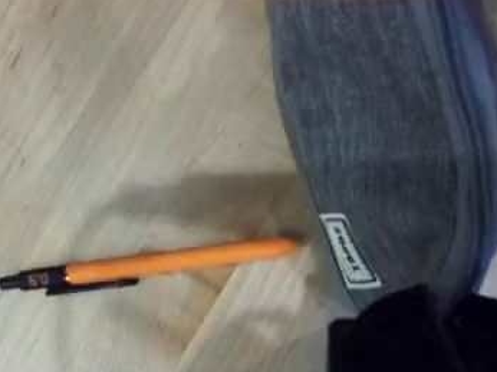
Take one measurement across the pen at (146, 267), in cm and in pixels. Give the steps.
True size ≈ 14.5 cm
Opposite edges: (0, 287), (297, 248)
Size in pixels = √((297 - 0)² + (287 - 248)²) = 300 px
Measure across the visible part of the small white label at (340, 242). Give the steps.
True size ≈ 3.8 cm
Opposite edges: (326, 215), (365, 288)
Size in pixels = √((365 - 326)² + (288 - 215)²) = 83 px
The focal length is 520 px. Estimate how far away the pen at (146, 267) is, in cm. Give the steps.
Depth = focal length × true size / size in pixels = 520 × 14.5 / 300 = 25.1 cm
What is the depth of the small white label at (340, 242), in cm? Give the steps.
Depth = focal length × true size / size in pixels = 520 × 3.8 / 83 = 23.8 cm
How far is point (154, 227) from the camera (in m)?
0.264
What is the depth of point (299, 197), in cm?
26.8
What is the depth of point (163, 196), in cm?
26.4
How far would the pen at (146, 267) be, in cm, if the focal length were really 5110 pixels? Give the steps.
Depth = focal length × true size / size in pixels = 5110 × 14.5 / 300 = 247.0 cm
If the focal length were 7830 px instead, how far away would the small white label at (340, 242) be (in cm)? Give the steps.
Depth = focal length × true size / size in pixels = 7830 × 3.8 / 83 = 358.5 cm
